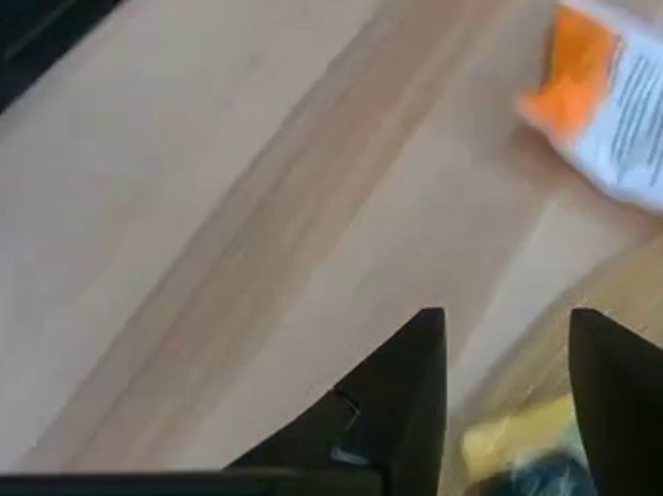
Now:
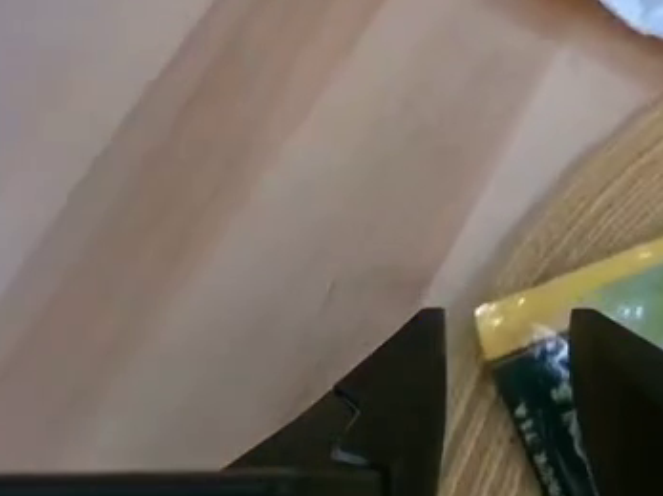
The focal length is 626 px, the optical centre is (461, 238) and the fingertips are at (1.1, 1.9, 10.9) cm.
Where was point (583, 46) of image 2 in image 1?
[566, 201]
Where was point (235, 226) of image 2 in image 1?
[268, 348]
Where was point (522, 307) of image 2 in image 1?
[505, 433]
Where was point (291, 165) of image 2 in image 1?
[316, 294]
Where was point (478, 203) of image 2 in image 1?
[472, 334]
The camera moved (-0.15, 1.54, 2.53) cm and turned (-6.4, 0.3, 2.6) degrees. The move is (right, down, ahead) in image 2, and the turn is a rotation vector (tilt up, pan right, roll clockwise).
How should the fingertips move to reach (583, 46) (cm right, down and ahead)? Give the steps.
In image 1: (566, 201)
Lens distortion: small
Without the rotation = (566, 201) rotated by (6.4, -0.3, -2.6) degrees = (561, 125)
Shift in y = 125 - 46 = 79 px
Pixels from centre = 125 - 238 = -113 px
Depth = (focal length × move down - pixels from centre × move ahead) / shift = (626 × 1.54 - (-113) × 2.53) / 79 = (964.04 - (-285.89)) / 79 = 1249.93 / 79 = 15.8 cm
Right of the camera = (x - centre x) × depth / focal length = (583 - 461) × 15.8 / 626 = 3.1 cm
Down from the camera = (y - centre y) × depth / focal length = (46 - 238) × 15.8 / 626 = -4.8 cm
From the fingertips = (right, down, depth) - fingertips = (3.1, -4.8, 15.8) - (1.1, 1.9, 10.9) = (2.0, -6.7, 4.9) cm
If I closed now, would that point be between the fingertips? no
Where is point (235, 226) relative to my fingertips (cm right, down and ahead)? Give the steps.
In image 1: (268, 348)
Lens distortion: small
Without the rotation = (268, 348) rotated by (6.4, -0.3, -2.6) degrees = (271, 286)
Shift in y = 286 - 226 = 60 px
Pixels from centre = 286 - 238 = 48 px
Depth = (focal length × move down - pixels from centre × move ahead) / shift = (626 × 1.54 - 48 × 2.53) / 60 = (964.04 - 121.44) / 60 = 842.6 / 60 = 14.0 cm
Right of the camera = (x - centre x) × depth / focal length = (235 - 461) × 14.0 / 626 = -5.1 cm
Down from the camera = (y - centre y) × depth / focal length = (226 - 238) × 14.0 / 626 = -0.3 cm
From the fingertips = (right, down, depth) - fingertips = (-5.1, -0.3, 14.0) - (1.1, 1.9, 10.9) = (-6.2, -2.2, 3.1) cm
If I closed now, would that point be between the fingertips? no
